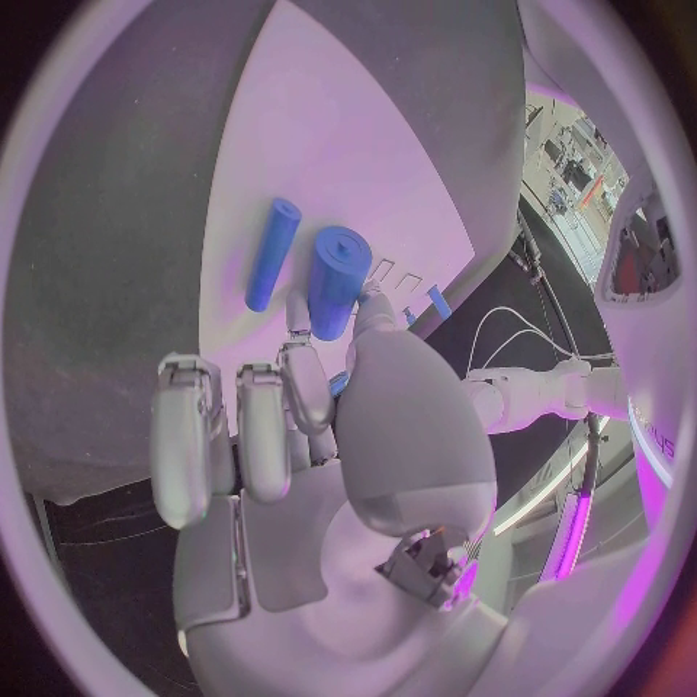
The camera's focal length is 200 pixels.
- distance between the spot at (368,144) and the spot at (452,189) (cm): 10.6
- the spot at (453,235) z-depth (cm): 19.5
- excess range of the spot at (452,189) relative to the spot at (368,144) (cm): 5.7
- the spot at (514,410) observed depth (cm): 29.4
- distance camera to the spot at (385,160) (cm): 8.7
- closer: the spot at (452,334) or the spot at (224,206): spot at (224,206)
